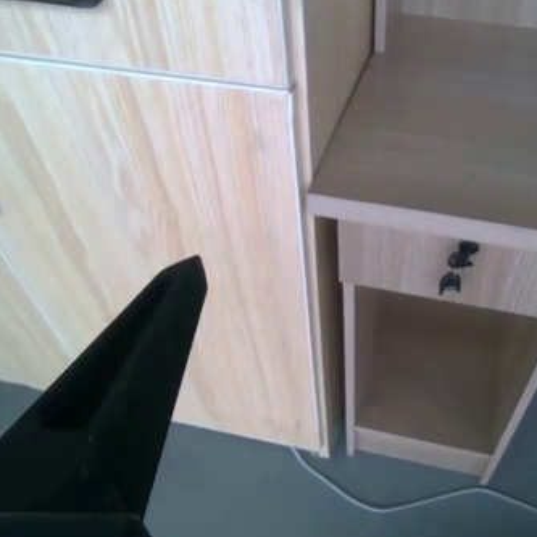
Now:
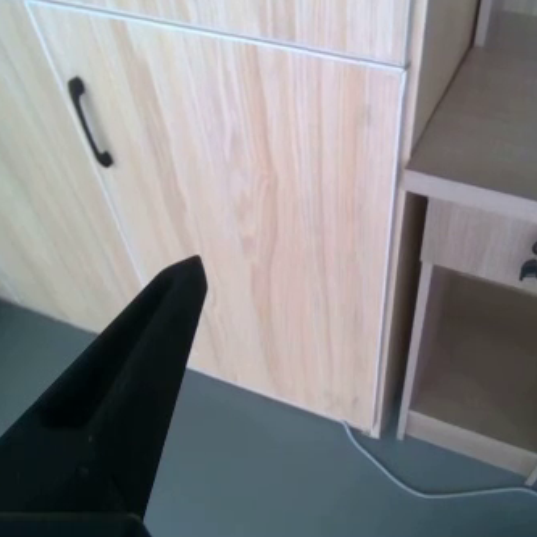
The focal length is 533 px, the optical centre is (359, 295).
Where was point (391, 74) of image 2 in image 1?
[276, 98]
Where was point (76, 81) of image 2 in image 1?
out of view
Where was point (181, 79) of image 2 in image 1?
[53, 117]
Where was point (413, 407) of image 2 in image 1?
[359, 423]
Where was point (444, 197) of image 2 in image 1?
[353, 218]
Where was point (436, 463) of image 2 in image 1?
[389, 475]
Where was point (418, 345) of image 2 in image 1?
[353, 364]
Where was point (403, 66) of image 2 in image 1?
[288, 88]
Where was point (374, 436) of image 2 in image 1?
[324, 455]
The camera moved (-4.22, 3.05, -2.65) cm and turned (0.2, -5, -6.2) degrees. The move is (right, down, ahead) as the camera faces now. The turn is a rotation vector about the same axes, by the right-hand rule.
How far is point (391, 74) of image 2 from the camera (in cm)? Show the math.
In image 1: (276, 98)
Lens distortion: small
Without the rotation = (276, 98) rotated by (-0.2, 5, 6.2) degrees = (344, 96)
Disparity in x = 344 - 391 = -47 px
Pixels from centre = 344 - 359 = -15 px
Depth = (focal length * move right - pixels from centre * move ahead) / disparity = (533 * (-4.22) - (-15) * (-2.65)) / (-47) = (-2249.26 - 39.75) / (-47) = -2289.01 / (-47) = 48.7 cm
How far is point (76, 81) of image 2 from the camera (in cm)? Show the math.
In image 1: out of view, so can't triangulate
Depth: about 61.4 cm
